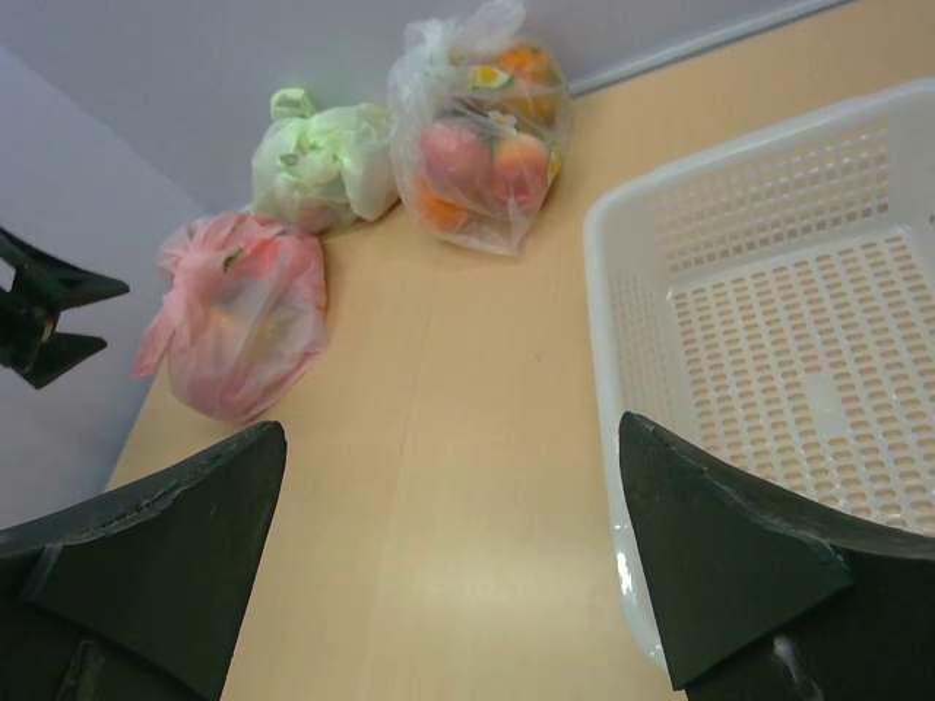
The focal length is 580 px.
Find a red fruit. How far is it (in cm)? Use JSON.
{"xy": [456, 154], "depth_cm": 55.7}
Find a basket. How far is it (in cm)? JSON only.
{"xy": [761, 270], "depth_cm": 46.3}
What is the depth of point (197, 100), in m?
0.843
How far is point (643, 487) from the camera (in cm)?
12.7
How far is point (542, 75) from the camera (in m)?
0.622
